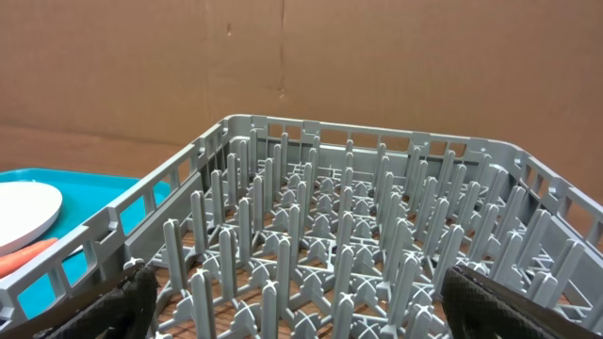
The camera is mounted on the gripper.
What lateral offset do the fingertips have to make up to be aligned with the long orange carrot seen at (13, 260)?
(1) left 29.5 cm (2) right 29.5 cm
(1)
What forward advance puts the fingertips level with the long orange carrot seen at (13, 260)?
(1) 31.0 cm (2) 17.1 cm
(2)
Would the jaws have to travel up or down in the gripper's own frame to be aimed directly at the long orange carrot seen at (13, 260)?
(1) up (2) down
(2)
